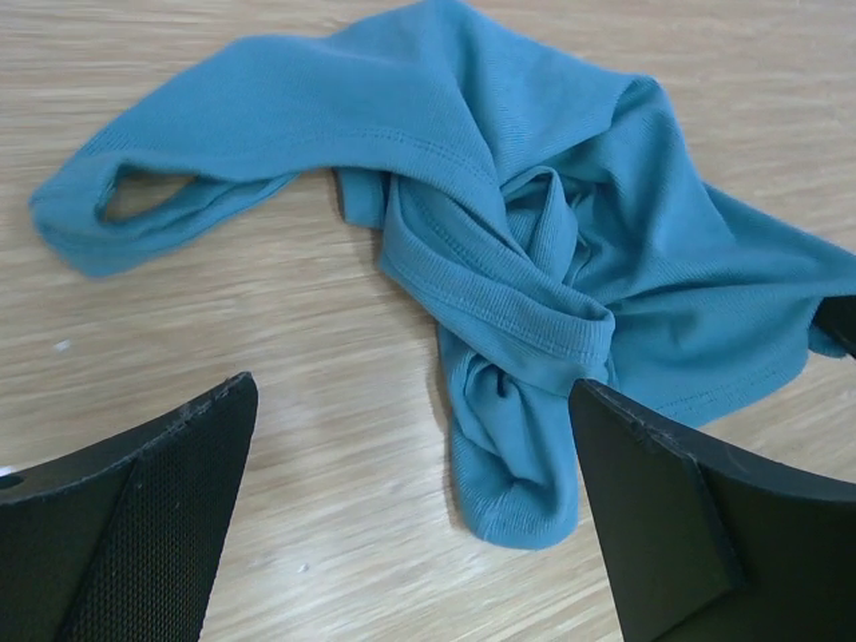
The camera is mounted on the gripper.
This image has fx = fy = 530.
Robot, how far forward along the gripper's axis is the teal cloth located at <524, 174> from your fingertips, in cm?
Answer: 13.2 cm
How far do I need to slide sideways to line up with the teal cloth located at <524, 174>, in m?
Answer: Right 0.050 m
